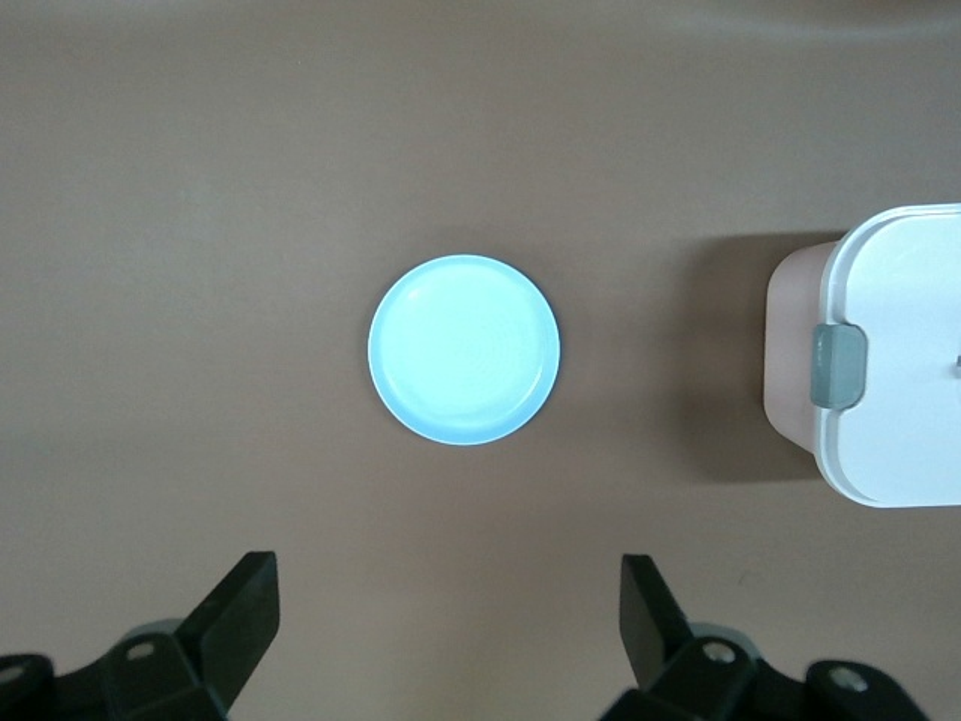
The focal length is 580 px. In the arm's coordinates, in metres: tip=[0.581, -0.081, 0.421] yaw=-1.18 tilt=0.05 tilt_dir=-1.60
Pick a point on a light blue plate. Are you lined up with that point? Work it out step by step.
Light blue plate: pixel (466, 341)
Where the gripper would land: (454, 384)
Offset right in the picture: about 0.012 m
Offset up in the picture: about 0.042 m
Picture right, in the arm's axes = (cos(yaw), sin(yaw)) = (cos(-1.18), sin(-1.18)) = (0.381, -0.925)
Picture up, in the arm's axes = (-sin(yaw), cos(yaw)) = (0.925, 0.381)
Move = offset right * picture right + offset up * picture up = 0.012 * (0.381, -0.925) + 0.042 * (0.925, 0.381) = (0.043, 0.005) m
Goal = tip + move = (0.581, -0.081) + (0.043, 0.005) = (0.624, -0.076) m
Length of the move = sqrt(0.043^2 + 0.005^2) = 0.043 m
Lined up (within 0.02 m)? 0.043 >= 0.02, so no
